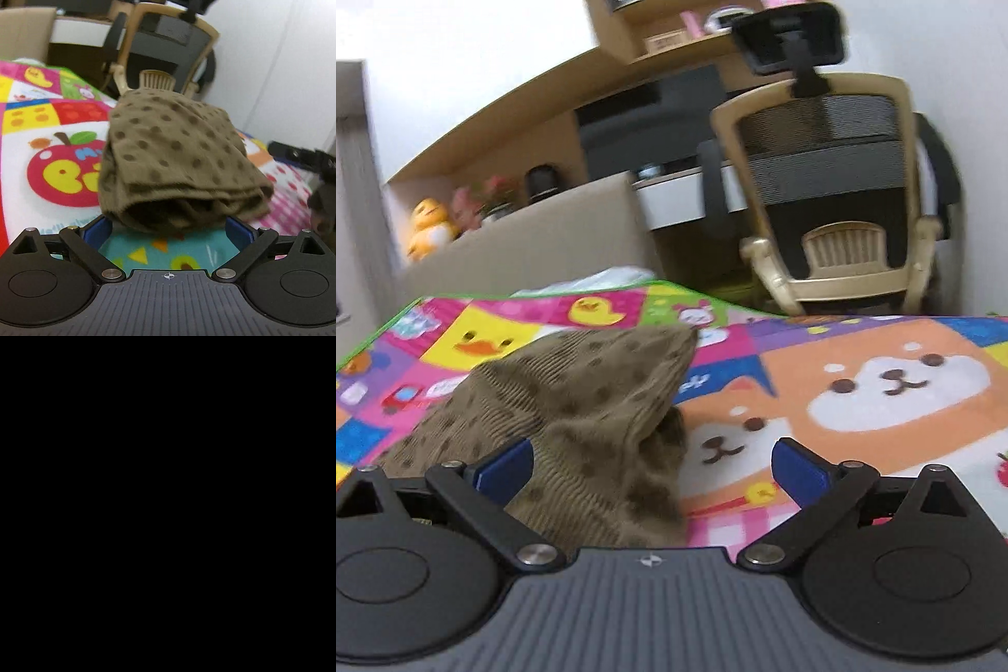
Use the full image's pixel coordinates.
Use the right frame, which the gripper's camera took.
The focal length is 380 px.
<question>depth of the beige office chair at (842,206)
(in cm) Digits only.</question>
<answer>83.3</answer>
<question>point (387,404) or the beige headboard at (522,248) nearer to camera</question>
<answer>point (387,404)</answer>
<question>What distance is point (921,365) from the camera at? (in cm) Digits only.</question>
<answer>28.7</answer>
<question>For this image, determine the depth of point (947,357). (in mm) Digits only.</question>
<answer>285</answer>
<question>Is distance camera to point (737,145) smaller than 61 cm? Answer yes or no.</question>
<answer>No</answer>
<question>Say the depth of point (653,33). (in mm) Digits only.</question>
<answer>1465</answer>
